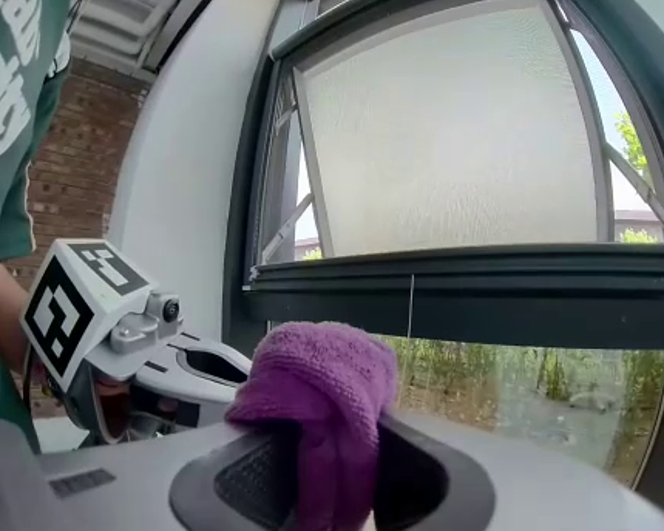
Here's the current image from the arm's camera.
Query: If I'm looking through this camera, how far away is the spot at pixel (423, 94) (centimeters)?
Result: 50.1 centimeters
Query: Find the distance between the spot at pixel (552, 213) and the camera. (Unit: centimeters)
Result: 38.2 centimeters
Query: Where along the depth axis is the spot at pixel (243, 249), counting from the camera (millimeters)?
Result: 566 millimeters
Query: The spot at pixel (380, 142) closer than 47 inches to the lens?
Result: yes
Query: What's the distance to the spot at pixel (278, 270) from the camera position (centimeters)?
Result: 49.3 centimeters
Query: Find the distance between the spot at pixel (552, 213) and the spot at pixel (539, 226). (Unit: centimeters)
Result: 3.9 centimeters
